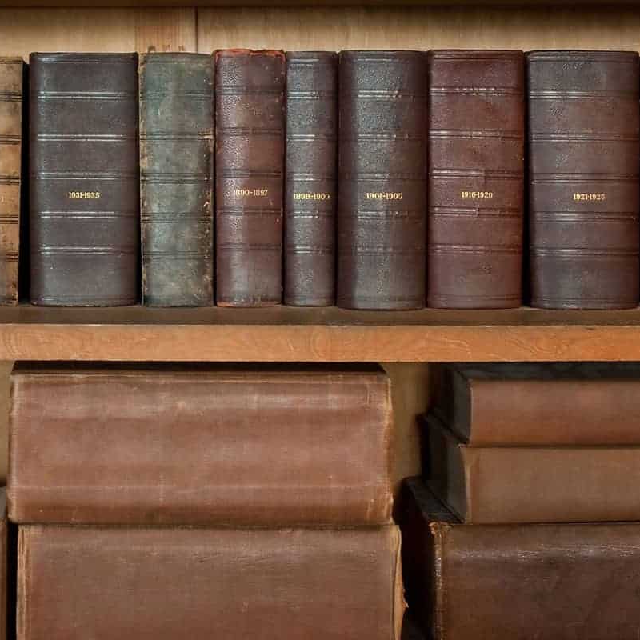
* **depth at the brown leather book at pixel x=201, y=445:** 1.16 meters
* **distance camera to the spot at pixel x=90, y=523:** 1.17 meters
* **straight-line distance the spot at pixel x=73, y=90 to the spot at pixel x=90, y=523:** 0.42 meters
* **the spot at pixel x=73, y=90 camera range:** 1.17 meters
* **the spot at pixel x=82, y=458 distance from viewpoint:** 1.16 meters
* **the spot at pixel x=570, y=404 depth:** 1.18 meters
